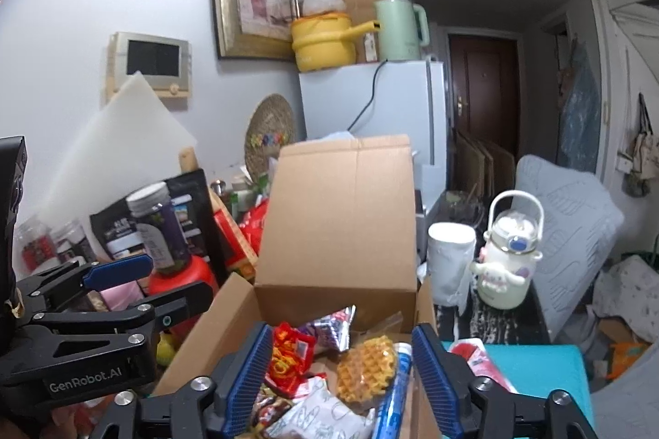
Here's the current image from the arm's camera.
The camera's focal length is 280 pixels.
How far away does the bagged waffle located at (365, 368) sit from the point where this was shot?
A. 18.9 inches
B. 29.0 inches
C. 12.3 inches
C. 12.3 inches
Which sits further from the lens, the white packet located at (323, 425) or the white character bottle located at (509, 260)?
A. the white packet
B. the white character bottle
B. the white character bottle
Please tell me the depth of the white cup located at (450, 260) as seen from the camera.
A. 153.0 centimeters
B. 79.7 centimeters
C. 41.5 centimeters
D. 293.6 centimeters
C. 41.5 centimeters
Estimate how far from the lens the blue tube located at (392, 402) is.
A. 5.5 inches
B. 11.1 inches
B. 11.1 inches
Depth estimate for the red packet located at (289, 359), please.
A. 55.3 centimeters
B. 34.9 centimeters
B. 34.9 centimeters
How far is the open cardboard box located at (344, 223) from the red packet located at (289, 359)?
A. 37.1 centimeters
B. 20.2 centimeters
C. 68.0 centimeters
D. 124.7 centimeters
B. 20.2 centimeters
